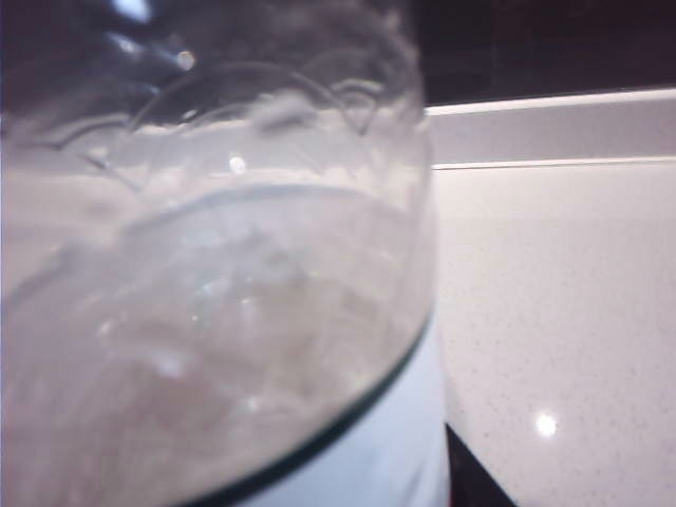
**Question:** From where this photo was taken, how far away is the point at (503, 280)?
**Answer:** 29.1 cm

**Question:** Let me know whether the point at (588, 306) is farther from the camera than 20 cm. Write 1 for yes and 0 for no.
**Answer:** 1

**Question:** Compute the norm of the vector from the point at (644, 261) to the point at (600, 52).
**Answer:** 22.1 cm

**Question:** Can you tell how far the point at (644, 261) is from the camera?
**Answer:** 29.1 cm

